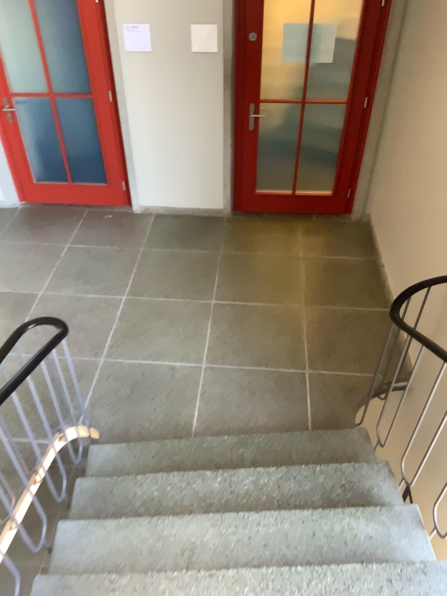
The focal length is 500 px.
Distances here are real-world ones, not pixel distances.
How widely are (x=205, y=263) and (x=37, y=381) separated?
1760 mm

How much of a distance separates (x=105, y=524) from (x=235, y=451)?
0.82 m

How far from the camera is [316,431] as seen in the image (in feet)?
10.2

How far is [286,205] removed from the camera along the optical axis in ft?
16.1

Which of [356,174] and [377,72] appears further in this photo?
[356,174]

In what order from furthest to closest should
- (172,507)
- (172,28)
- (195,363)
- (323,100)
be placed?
(323,100) > (172,28) > (195,363) > (172,507)

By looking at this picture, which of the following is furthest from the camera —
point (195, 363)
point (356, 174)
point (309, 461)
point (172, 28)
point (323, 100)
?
point (356, 174)

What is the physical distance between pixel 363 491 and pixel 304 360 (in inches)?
46.7

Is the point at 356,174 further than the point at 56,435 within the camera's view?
Yes

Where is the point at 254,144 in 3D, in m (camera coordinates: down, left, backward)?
(-1.34, -0.28, -4.54)

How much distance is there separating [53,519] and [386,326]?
259 cm

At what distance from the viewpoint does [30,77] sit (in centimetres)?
438

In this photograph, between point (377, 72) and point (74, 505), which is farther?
point (377, 72)

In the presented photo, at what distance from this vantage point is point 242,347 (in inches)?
143

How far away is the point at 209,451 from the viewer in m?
2.80

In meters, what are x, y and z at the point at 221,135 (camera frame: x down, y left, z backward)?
(-1.41, 0.01, -4.50)

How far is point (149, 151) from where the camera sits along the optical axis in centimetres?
465

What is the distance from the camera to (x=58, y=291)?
410 cm

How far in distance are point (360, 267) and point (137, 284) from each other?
1.93 m

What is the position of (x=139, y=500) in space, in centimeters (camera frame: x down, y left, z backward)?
(99, 39, -238)

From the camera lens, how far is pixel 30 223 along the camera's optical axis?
4.92m

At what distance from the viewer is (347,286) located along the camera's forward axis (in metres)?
4.14

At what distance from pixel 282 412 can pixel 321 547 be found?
1.15m
